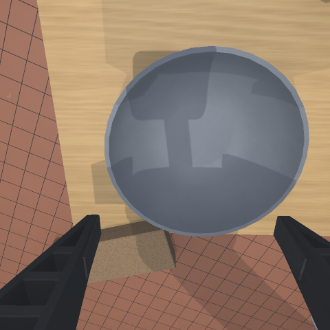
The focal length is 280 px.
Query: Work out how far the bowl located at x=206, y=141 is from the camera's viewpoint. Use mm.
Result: Looks like 224 millimeters.
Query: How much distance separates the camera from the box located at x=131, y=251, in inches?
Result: 9.9 inches.
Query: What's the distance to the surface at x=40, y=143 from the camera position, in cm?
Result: Close to 23.3 centimeters.
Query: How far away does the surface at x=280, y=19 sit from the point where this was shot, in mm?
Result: 192 millimeters, roughly.
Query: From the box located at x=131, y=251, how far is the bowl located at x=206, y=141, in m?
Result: Approximately 0.120 meters.
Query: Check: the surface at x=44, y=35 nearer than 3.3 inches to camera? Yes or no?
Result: no
